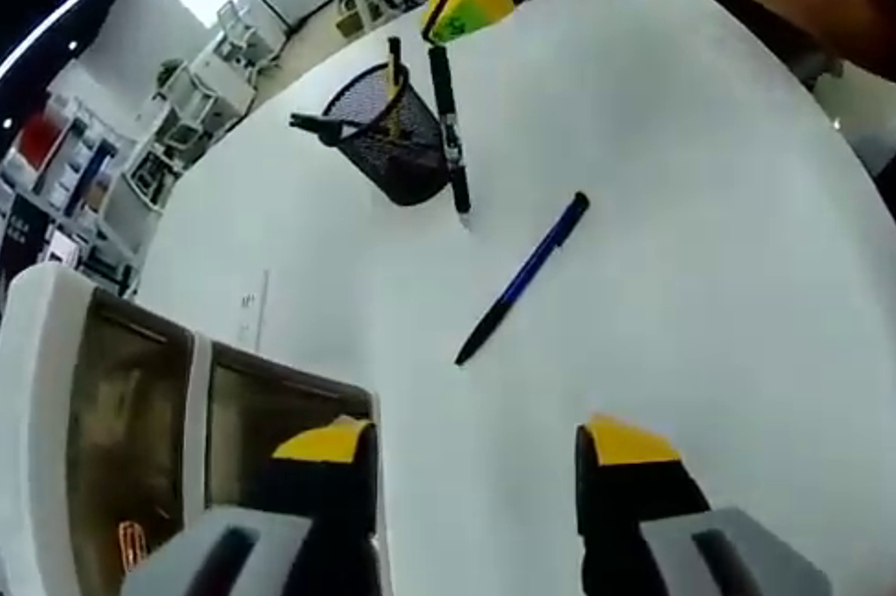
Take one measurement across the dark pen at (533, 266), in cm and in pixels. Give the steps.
Real size ≈ 14.3 cm
Edge pixels: (459, 365), (586, 198)
Size in pixels = √((586 - 459)² + (365 - 198)²) = 210 px
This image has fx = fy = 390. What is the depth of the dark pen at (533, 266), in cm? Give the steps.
Distance = focal length · real size / size in pixels = 390 · 14.3 / 210 = 26.6 cm
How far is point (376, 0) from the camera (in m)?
1.951
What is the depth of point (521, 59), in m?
0.377
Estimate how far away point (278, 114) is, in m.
0.621
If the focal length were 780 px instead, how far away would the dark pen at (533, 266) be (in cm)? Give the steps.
Distance = focal length · real size / size in pixels = 780 · 14.3 / 210 = 53.1 cm
